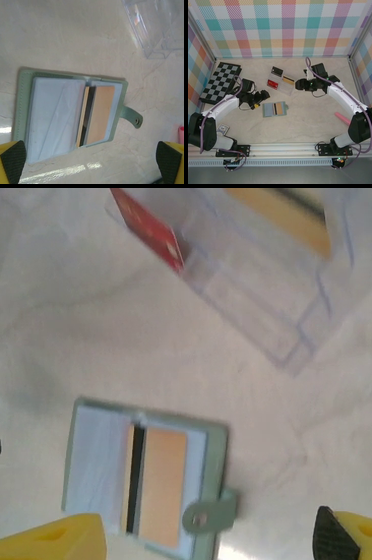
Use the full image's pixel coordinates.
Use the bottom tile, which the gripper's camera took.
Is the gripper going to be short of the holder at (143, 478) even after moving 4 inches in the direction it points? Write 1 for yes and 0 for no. 1
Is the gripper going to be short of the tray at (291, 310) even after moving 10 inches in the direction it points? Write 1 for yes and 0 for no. 0
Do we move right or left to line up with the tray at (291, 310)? right
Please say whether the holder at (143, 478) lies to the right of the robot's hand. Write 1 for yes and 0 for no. 0
